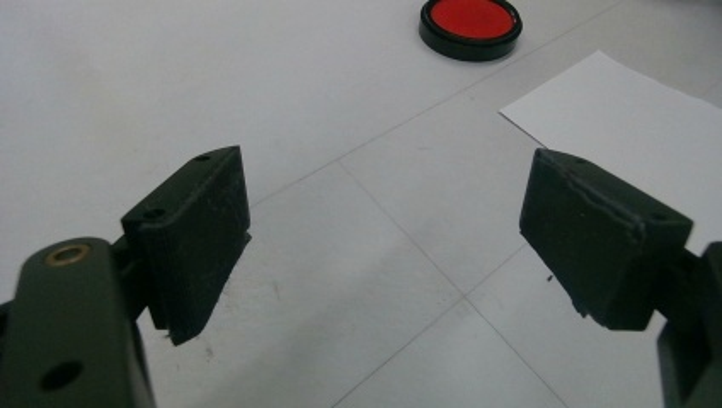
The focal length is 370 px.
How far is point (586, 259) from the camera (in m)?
0.08
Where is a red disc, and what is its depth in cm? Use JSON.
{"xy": [474, 19], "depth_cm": 24.8}
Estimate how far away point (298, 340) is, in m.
0.14
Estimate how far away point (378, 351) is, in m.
0.14
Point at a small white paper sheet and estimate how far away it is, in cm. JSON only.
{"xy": [603, 114], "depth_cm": 21.5}
